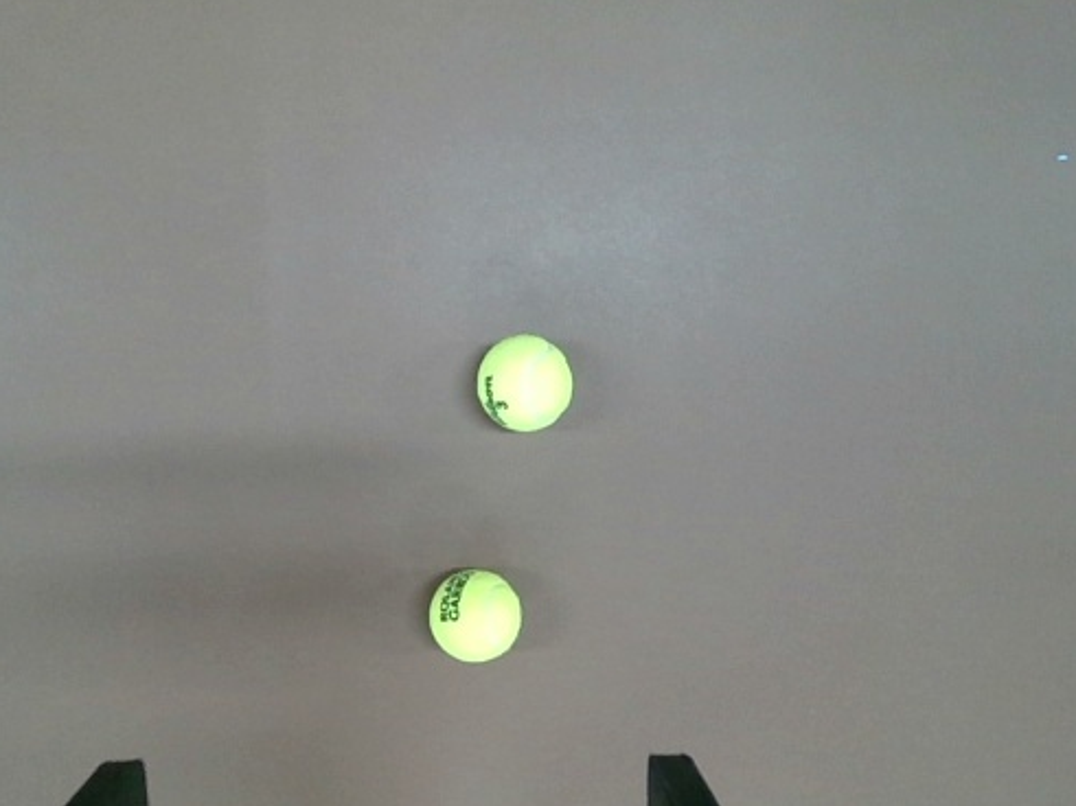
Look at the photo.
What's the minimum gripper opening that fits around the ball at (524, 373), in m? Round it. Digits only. 0.07
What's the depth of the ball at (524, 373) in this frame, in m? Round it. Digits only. 0.58
